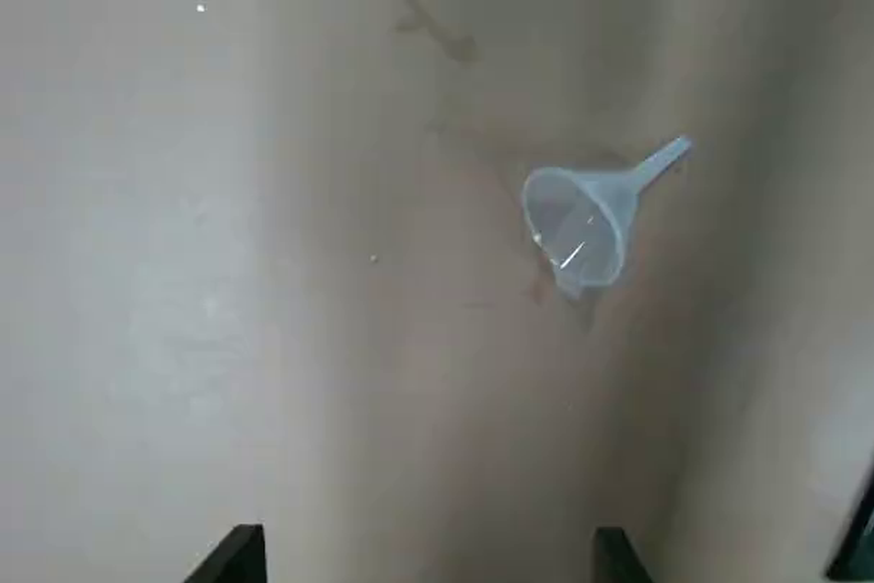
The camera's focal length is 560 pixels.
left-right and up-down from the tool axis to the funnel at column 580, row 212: right: 9 centimeters and up: 12 centimeters
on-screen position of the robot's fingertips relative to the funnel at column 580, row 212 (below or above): below
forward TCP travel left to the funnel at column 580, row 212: 28 centimeters
